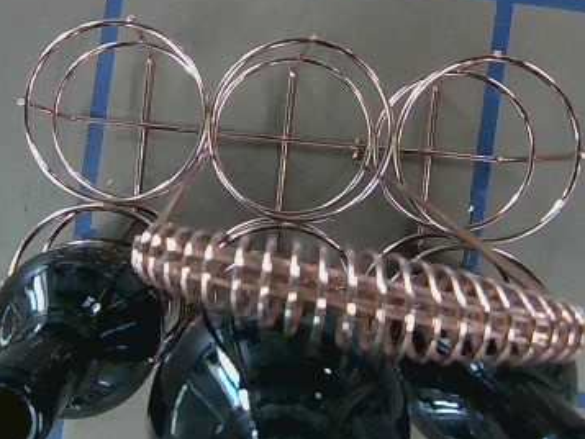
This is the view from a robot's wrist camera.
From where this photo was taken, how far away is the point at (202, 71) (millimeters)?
460
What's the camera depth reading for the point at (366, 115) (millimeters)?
461
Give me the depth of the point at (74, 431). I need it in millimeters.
474
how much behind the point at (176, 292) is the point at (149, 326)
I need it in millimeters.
154
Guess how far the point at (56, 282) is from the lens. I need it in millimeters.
296
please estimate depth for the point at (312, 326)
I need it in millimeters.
161
